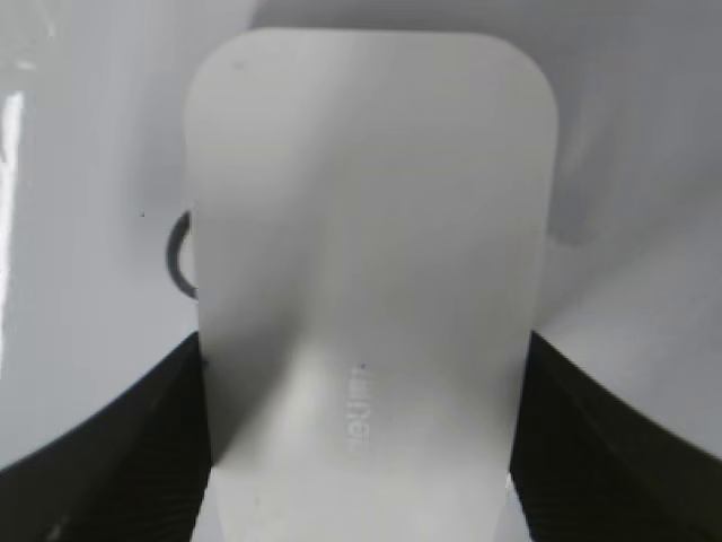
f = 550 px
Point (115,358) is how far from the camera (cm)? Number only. 15.6
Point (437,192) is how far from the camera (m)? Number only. 0.098
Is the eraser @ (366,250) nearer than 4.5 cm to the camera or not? nope
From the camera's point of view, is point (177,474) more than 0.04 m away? yep
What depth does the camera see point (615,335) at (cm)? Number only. 13.8
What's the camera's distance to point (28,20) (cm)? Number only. 12.2
